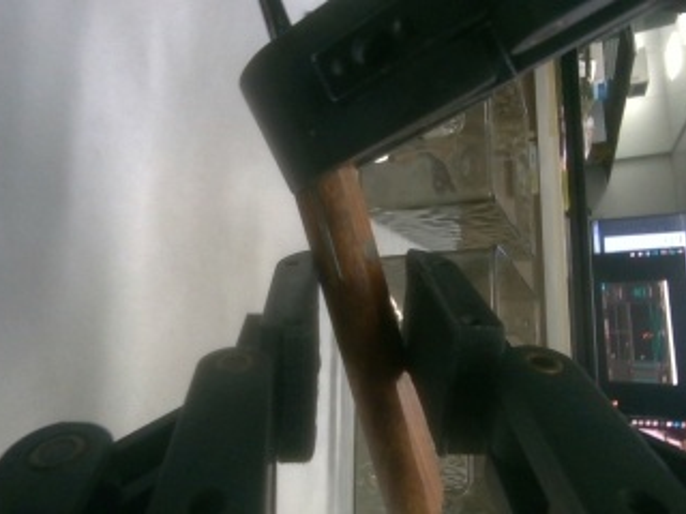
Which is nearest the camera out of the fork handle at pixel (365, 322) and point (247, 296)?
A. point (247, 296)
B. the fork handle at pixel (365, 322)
B
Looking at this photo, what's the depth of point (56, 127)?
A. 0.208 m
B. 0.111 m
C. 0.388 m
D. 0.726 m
B
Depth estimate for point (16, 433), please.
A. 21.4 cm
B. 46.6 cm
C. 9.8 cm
C
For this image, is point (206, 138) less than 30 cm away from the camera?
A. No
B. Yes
B
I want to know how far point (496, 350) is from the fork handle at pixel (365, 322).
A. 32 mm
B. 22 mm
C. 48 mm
B
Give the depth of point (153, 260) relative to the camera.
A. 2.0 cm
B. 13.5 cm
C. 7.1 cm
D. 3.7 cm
B
